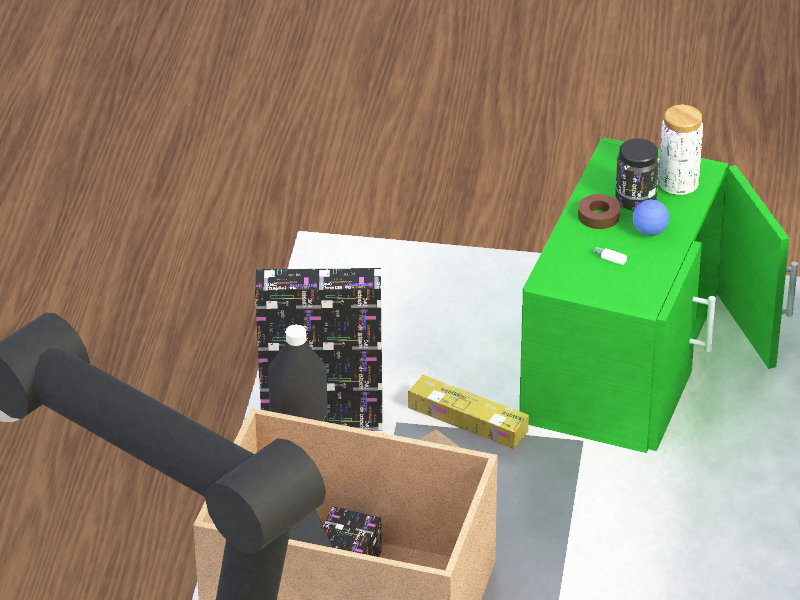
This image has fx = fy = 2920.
Question: please estimate depth for the plug near (610, 255)
(Unit: m) Reply in plain English.
Answer: Measured from the camera, the plug near (610, 255) is 4.53 m away.

Question: Can you measure the plug near (610, 255) to the jar near (680, 150) (m)? Reply in plain English.
Answer: A straight line from the plug near (610, 255) to the jar near (680, 150) would be 0.21 m long.

Question: Tell me: the spot at pixel (238, 396) or the jar near (680, 150), which is nearer the camera? Reply in plain English.
Answer: In the comparison between the spot at pixel (238, 396) and the jar near (680, 150), the closer to the camera is the jar near (680, 150).

Question: how far is the spot at pixel (27, 123) from the spot at pixel (238, 396) in real life
(Unit: m) Reply in plain English.
Answer: The straight-line distance between the spot at pixel (238, 396) and the spot at pixel (27, 123) is 1.04 m.

Question: Do you think the box near (468, 411) or the spot at pixel (12, 365) is closer to the camera? Reply in plain English.
Answer: Weighing the box near (468, 411) against the spot at pixel (12, 365) for camera distance, the nearer is the spot at pixel (12, 365).

